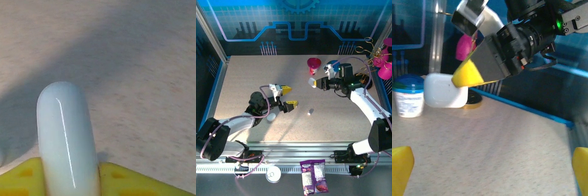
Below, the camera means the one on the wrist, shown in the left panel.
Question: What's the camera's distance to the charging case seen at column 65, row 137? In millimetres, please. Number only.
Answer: 88

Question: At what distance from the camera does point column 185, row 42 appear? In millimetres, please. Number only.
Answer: 343

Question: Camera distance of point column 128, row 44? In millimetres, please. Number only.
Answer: 384

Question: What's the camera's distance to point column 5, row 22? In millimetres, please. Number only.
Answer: 569

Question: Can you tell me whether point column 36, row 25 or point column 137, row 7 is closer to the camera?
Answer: point column 137, row 7

